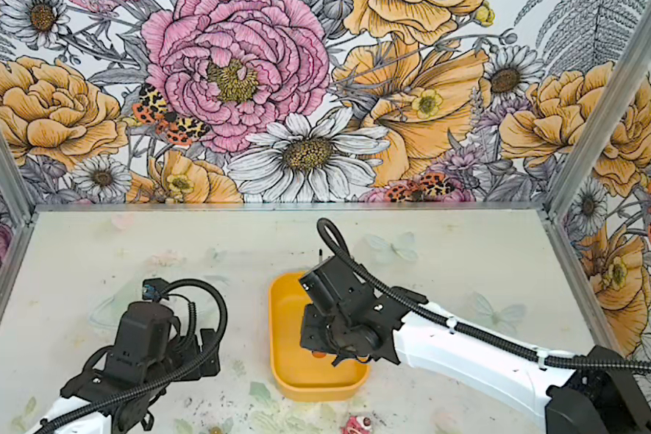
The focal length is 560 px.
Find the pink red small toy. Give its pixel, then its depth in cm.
(355, 431), 86.4 cm
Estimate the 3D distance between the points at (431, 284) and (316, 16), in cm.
54.6
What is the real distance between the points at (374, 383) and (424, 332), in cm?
39.3
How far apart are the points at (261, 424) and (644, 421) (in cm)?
56.1
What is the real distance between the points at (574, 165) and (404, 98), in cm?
40.4
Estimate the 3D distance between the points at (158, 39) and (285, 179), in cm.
39.4
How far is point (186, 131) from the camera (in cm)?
112.7
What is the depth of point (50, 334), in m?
1.039
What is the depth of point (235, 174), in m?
1.211
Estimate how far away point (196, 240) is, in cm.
118.4
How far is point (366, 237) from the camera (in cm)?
119.1
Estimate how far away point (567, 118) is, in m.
1.118
